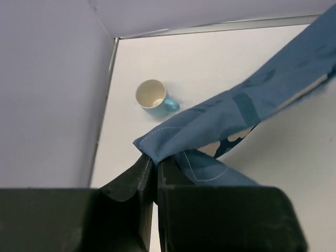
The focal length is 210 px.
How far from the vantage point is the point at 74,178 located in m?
0.590

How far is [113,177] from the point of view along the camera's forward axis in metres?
0.588

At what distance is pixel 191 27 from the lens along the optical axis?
0.677 m

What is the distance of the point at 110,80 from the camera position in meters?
0.697

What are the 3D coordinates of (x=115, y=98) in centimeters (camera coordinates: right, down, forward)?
(-16.3, -9.8, 66.5)

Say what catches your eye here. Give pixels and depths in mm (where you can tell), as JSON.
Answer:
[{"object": "light blue cup", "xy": [153, 98], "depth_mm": 562}, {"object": "cloth", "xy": [220, 123]}]

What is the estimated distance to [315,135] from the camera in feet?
1.613

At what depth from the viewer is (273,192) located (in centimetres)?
3.4

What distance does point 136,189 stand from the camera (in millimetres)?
76

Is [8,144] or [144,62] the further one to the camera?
[144,62]

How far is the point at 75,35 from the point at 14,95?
261 mm

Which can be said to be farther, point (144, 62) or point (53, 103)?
point (144, 62)

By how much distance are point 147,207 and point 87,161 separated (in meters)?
0.592

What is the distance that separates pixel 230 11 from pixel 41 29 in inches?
20.32

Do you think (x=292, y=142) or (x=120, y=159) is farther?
(x=120, y=159)

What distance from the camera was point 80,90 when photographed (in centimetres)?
60.0

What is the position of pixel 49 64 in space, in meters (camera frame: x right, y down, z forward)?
(-0.280, -0.155, 0.490)

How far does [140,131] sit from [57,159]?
0.231 meters
